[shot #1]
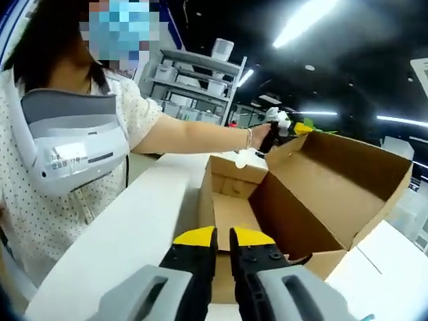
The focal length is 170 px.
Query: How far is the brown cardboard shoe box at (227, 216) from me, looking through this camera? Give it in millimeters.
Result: 319
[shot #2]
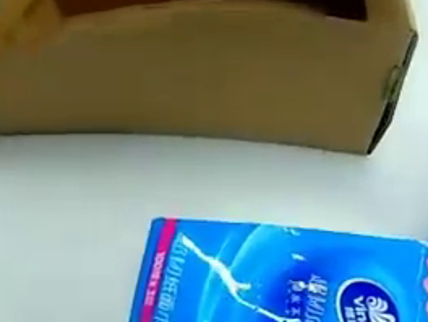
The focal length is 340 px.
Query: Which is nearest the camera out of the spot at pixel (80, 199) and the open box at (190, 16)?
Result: open box at (190, 16)
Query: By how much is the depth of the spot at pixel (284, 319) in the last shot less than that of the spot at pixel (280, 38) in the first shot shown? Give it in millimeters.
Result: 1911
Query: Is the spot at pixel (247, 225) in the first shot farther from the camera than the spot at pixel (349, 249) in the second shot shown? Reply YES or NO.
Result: YES
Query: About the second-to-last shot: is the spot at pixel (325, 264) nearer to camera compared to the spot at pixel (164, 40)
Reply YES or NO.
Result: YES
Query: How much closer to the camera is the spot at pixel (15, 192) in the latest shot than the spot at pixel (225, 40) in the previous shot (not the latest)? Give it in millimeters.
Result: 1979
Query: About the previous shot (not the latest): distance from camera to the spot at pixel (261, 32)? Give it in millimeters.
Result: 2134
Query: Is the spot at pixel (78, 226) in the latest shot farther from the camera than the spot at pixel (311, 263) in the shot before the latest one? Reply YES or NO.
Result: YES
